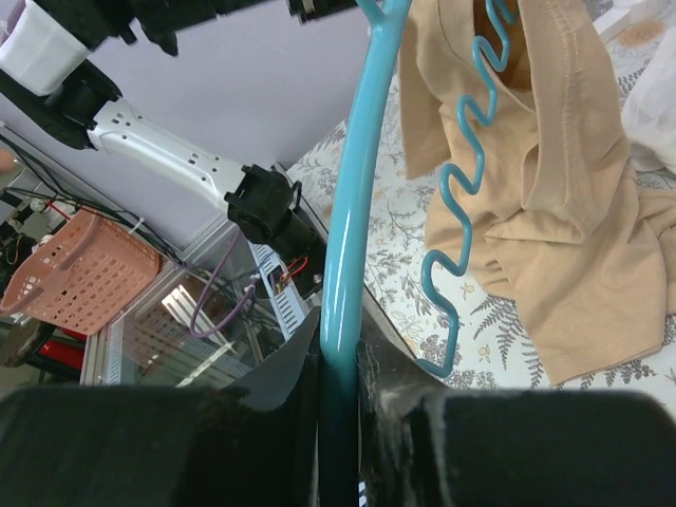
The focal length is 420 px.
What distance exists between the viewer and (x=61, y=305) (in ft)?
2.729

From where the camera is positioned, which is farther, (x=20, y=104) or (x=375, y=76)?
(x=20, y=104)

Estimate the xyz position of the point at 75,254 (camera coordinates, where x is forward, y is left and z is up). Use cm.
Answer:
(77.9, 50.7, 0.8)

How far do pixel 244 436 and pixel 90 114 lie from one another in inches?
22.44

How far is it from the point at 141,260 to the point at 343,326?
87.4cm

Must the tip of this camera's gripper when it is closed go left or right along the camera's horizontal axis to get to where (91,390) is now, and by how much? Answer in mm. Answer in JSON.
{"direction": "left", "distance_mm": 20}

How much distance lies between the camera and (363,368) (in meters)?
0.093

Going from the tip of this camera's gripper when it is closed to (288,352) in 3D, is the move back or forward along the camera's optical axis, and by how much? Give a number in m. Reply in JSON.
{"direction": "back", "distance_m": 0.051}

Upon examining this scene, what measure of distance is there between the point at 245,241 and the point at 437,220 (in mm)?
481

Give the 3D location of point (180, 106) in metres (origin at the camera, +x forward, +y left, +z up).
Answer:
(0.755, 0.297, 0.280)

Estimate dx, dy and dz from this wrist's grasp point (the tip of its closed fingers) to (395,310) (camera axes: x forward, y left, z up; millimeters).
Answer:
(338, -64, -42)

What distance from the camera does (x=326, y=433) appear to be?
0.097 metres

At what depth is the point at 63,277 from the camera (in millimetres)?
798

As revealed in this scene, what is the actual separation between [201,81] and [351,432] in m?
0.786

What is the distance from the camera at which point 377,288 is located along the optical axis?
52.2 cm

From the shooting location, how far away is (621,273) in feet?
1.117

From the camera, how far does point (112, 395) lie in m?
0.034

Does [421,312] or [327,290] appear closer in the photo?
[327,290]

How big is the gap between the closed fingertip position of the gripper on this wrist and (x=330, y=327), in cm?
4.5

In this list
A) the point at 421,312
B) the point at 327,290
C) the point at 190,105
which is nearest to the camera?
the point at 327,290

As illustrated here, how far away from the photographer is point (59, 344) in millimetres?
2244

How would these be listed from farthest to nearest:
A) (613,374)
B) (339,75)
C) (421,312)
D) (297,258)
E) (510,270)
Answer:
(339,75) → (297,258) → (421,312) → (510,270) → (613,374)

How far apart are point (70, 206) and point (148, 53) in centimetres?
31.2

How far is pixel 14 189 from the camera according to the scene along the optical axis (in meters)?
0.701

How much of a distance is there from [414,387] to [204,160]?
0.510 metres

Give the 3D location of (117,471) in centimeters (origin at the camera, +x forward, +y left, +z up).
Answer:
(3.0, 1.7, -1.6)

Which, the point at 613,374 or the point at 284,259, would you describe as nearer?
the point at 613,374
